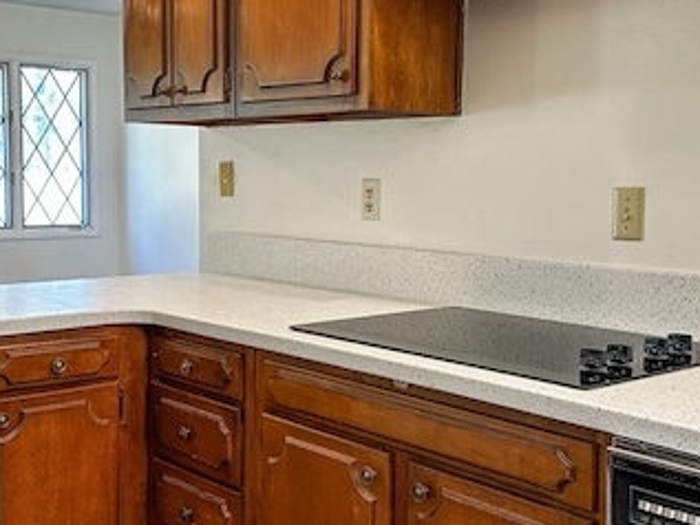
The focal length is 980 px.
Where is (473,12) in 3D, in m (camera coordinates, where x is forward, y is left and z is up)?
(2.45, -0.31, 0.63)

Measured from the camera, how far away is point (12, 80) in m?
7.07

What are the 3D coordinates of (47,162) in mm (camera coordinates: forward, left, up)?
(7344, 2297, 762)

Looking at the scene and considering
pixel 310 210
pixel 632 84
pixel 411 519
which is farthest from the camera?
pixel 310 210

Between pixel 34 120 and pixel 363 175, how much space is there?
16.8ft

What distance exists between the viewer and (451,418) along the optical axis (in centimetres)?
170

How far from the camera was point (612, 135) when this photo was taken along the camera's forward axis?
217 cm

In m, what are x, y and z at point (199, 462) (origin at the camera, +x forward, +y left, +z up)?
(2.33, 0.36, -0.48)

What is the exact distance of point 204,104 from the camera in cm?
280

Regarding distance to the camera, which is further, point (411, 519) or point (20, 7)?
point (20, 7)

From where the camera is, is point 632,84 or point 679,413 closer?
point 679,413

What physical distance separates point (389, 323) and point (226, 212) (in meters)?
1.27

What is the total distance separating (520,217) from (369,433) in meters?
0.76

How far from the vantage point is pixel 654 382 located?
159cm

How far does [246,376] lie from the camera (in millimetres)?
2169

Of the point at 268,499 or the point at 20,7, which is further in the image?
the point at 20,7

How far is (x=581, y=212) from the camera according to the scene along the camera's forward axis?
2.24 meters

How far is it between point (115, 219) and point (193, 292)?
5.19 meters

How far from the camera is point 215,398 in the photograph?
2267mm

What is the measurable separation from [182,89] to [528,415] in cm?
169

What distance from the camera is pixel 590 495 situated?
1.50m

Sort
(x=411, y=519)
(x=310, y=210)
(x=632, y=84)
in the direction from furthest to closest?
(x=310, y=210) > (x=632, y=84) > (x=411, y=519)

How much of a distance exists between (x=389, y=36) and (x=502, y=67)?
291mm
